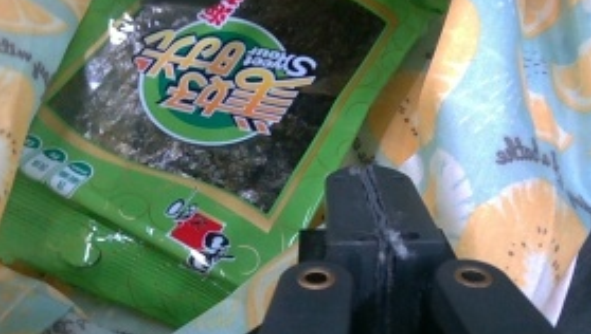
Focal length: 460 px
Distance of the surface at (223, 235) relative to the lemon-print cloth bag at (503, 130) (centimetres)? Format: JSON

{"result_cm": 7.6}

Camera distance of the surface at (109, 102) (centimetres)? Format: JSON

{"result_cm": 14.8}

I'm wondering how far the surface at (272, 3) is from the surface at (242, 191). Measure in centimetres. Format: JSON

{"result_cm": 7.4}

Do you think the surface at (272, 20) or the lemon-print cloth bag at (503, 130) is closer to the camera? Format: JSON

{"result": "lemon-print cloth bag at (503, 130)"}

How much extra distance from the camera does the surface at (272, 3) have compared with the surface at (242, 146) (centimetres)? Format: JSON

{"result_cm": 2.5}

What's the distance to the surface at (242, 191) from the camera position (centimetres)? Format: JSON

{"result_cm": 13.4}

